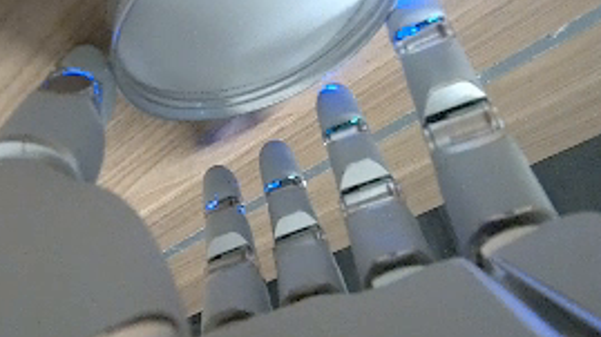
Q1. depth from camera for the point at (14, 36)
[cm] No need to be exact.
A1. around 11 cm

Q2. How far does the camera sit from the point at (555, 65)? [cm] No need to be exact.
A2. around 29 cm

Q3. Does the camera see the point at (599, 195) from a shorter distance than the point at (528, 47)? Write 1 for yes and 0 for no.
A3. 0

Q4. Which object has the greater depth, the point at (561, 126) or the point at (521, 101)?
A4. the point at (561, 126)

